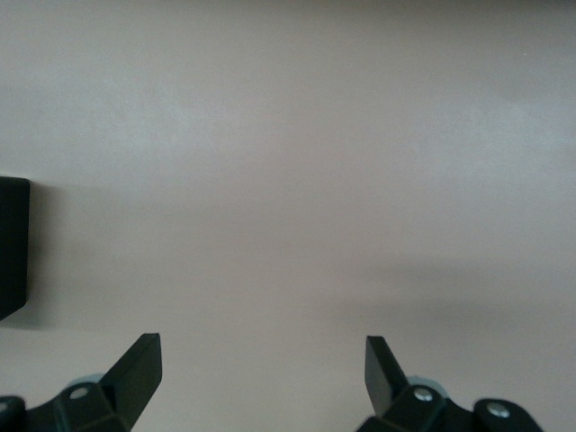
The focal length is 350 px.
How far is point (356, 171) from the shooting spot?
0.557 meters

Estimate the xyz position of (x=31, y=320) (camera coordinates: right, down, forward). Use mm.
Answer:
(-446, 178, 593)

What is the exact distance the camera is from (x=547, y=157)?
21.60 inches

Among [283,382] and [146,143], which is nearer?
[146,143]

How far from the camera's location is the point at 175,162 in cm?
56.1

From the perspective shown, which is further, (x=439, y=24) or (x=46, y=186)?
(x=46, y=186)

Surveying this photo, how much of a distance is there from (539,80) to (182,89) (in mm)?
559

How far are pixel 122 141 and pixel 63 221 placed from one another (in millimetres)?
169

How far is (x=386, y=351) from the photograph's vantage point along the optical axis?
0.422 feet

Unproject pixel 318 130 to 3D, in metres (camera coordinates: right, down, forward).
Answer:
(0.044, -0.138, 0.551)

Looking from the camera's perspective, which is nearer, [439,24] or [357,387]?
[439,24]

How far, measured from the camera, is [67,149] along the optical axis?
561 millimetres

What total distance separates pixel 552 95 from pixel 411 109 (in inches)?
8.62

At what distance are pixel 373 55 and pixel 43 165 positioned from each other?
0.558 m

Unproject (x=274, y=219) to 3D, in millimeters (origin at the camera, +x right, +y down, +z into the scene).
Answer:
(-26, 3, 568)

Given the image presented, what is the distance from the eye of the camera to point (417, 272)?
0.572m

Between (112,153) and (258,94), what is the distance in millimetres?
254

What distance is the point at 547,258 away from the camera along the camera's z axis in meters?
0.565

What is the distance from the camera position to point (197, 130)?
1.820ft

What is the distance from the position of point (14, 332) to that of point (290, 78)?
63.4 cm

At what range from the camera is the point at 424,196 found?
1.834 ft
